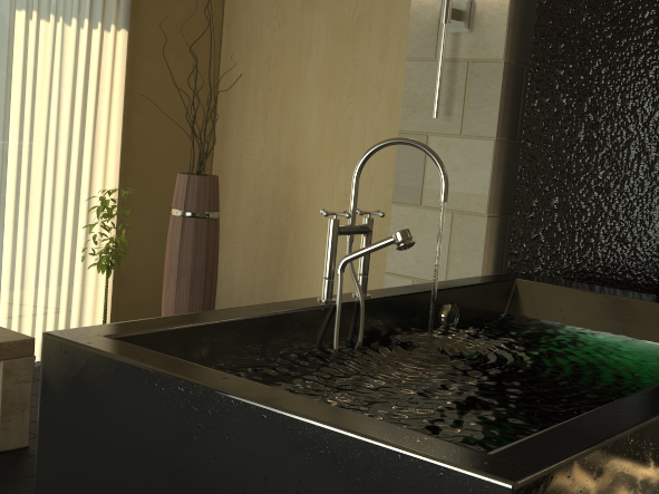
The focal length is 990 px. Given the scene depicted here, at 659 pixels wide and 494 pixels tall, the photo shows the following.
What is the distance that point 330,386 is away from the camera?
2.27 metres

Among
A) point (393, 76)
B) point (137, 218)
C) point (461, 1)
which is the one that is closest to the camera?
point (461, 1)

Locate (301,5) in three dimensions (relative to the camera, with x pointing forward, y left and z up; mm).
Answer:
(4996, 142, 1222)

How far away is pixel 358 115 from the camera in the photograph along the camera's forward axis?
4.82 meters

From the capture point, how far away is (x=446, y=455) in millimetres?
1481

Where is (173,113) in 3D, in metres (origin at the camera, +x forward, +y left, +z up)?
(5.12, 0.82, 0.70)

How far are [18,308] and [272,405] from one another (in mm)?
3123

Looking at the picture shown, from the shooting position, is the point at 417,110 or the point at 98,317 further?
the point at 98,317

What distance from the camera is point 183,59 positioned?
5124mm

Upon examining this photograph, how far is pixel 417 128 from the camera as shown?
424 centimetres

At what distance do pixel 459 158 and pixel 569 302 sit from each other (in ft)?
3.14

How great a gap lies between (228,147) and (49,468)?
11.4ft

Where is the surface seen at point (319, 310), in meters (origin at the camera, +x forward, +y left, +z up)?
(2.63, 0.03, -0.17)

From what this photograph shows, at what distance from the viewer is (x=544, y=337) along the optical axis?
3.11 metres

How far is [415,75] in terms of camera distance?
4.24 meters

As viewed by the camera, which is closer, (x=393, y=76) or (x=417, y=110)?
(x=417, y=110)

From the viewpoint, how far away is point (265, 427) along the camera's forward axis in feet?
5.43

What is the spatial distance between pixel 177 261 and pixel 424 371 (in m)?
2.01

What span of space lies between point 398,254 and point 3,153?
1.79 meters

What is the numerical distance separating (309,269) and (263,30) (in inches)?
50.1

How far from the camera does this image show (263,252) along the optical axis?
17.1 feet

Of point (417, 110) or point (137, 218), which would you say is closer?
point (417, 110)

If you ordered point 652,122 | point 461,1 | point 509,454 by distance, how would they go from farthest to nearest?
point 461,1, point 652,122, point 509,454
